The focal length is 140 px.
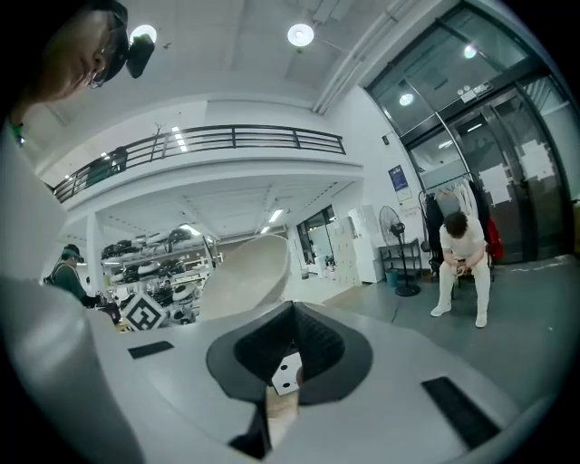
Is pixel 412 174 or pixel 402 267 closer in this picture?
pixel 412 174

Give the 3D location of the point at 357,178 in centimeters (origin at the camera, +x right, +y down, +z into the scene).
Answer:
(159.2, -137.8, 306.7)

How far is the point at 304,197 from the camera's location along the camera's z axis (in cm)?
436.9

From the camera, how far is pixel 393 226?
6.249 ft

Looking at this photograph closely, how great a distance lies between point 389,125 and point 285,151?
2391 mm

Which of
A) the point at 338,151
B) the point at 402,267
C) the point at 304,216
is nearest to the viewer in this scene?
the point at 402,267

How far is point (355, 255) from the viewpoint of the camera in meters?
3.222

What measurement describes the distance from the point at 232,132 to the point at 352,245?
12.064 feet

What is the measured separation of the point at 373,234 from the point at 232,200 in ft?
11.458

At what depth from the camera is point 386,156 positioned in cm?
236.8

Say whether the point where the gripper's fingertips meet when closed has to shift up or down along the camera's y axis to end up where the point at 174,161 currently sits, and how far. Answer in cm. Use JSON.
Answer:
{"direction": "up", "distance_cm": 116.1}

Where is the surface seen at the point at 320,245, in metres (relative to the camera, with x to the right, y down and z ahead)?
(1.216, 0.466, 6.006)

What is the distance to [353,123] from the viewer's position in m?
2.814

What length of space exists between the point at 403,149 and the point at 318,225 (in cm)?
425.3

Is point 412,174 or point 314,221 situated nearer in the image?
point 412,174

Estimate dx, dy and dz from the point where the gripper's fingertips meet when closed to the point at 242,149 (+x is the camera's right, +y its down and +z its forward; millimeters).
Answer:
(-816, -1433, 1843)

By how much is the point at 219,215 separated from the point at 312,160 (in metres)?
3.083

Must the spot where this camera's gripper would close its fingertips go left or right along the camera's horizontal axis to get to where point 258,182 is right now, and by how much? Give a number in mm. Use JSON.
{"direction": "left", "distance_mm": 592}

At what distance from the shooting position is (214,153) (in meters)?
1.781

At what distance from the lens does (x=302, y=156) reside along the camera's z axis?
232.2 centimetres

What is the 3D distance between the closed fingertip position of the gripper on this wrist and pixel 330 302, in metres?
3.075

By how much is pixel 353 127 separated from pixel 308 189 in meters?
2.125

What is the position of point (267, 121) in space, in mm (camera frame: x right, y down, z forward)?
(-594, -2661, 2667)

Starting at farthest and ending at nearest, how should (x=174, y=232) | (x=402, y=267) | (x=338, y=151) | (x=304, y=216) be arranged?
(x=304, y=216) → (x=338, y=151) → (x=402, y=267) → (x=174, y=232)

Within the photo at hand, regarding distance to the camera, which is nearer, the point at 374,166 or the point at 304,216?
the point at 374,166

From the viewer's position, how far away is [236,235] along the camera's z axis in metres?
6.259

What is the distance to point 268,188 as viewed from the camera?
10.574 feet
